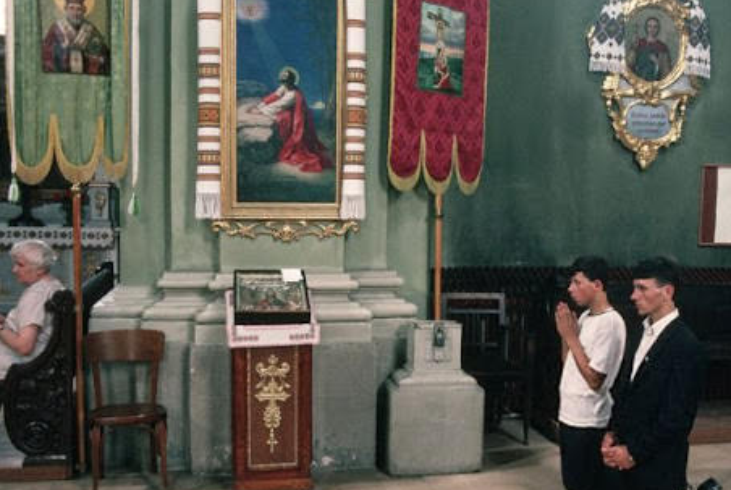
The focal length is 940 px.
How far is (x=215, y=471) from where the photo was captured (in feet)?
18.5

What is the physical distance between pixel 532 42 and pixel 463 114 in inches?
90.8

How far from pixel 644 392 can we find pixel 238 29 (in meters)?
3.09

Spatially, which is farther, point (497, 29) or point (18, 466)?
point (497, 29)

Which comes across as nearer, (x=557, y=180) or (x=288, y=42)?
(x=288, y=42)

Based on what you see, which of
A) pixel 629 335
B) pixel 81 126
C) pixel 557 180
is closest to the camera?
pixel 81 126

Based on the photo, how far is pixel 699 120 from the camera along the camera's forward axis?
8.48 metres

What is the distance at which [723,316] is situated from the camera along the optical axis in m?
7.48

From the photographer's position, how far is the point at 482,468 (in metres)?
5.85

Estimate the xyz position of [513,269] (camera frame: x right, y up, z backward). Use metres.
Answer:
(1.26, -0.21, -7.90)

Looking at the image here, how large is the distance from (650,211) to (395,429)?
396cm

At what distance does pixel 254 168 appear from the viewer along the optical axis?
18.6 ft

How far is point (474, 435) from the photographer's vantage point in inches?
225

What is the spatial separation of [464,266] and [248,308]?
3120 millimetres

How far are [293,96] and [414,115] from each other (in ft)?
2.53

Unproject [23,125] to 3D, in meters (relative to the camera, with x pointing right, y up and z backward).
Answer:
(-1.92, 0.67, -5.43)

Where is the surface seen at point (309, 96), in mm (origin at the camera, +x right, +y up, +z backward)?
(-333, 895, -5694)

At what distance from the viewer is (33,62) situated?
5.42m

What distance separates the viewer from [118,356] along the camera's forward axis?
5540mm

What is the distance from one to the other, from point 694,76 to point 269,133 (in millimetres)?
4562

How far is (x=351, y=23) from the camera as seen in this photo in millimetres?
5678

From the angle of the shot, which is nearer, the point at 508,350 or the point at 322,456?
the point at 322,456

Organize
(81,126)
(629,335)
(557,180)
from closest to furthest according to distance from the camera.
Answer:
(81,126) < (629,335) < (557,180)
